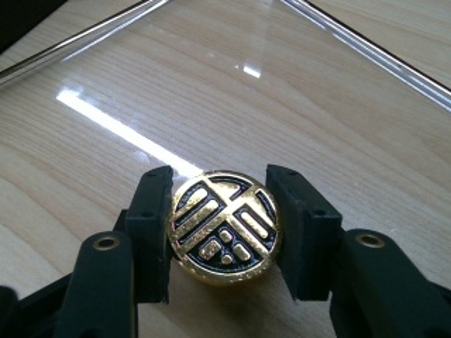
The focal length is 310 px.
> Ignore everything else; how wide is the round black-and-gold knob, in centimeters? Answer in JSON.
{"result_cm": 2.9}
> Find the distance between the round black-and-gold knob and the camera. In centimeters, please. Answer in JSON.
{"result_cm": 7.8}
